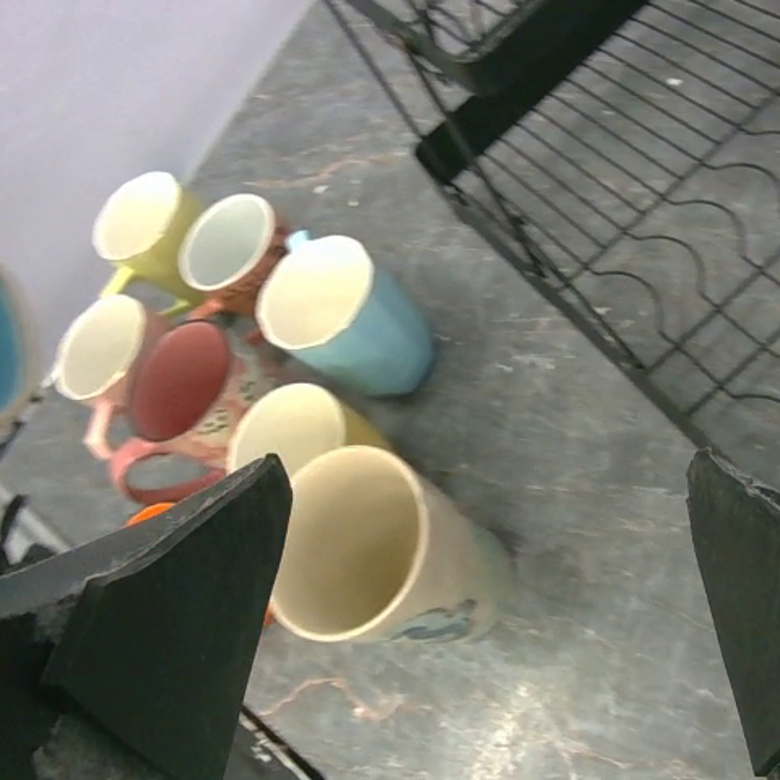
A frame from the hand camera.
A gripper heading camera-left to come level with the beige mug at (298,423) halts here. Which error is this, overshot or stopped short?
=> stopped short
Would a rule saying the gripper must be to the right of the beige mug, in the camera's view, be satisfied?
=> yes
Sideways bump of the blue cup at (342,317) with the gripper: leading edge is left or right, camera view?
=> left
